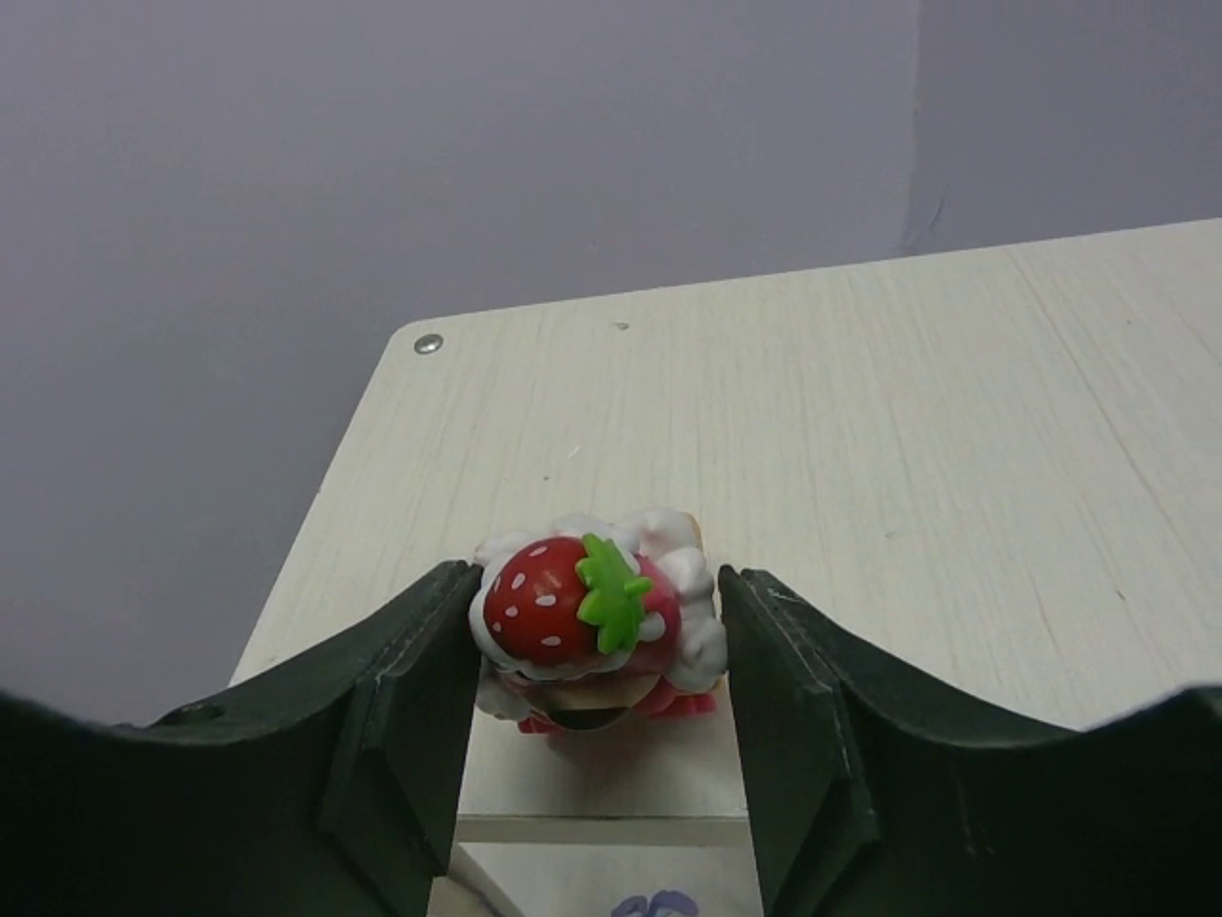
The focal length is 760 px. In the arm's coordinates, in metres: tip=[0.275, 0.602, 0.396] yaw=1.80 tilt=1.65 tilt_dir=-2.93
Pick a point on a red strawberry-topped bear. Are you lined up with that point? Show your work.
Red strawberry-topped bear: at (573, 595)
Going straight down, the gripper lands at: (592, 550)
Gap right in the picture ~ 0.003 m
Gap up in the picture ~ -0.028 m
Picture right, in the arm's axes = (cos(yaw), sin(yaw)) = (cos(1.80), sin(1.80)) = (-0.227, 0.974)
Picture up, in the arm's axes = (-sin(yaw), cos(yaw)) = (-0.974, -0.227)
Move = gap right * picture right + gap up * picture up = 0.003 * (-0.227, 0.974) + (-0.028) * (-0.974, -0.227) = (0.027, 0.009) m
Target = tip + move = (0.275, 0.602) + (0.027, 0.009) = (0.302, 0.611) m
Length of the move = sqrt(0.027**2 + 0.009**2) = 0.028 m
Lined up (within 0.02 m)? 0.028 >= 0.02, so no
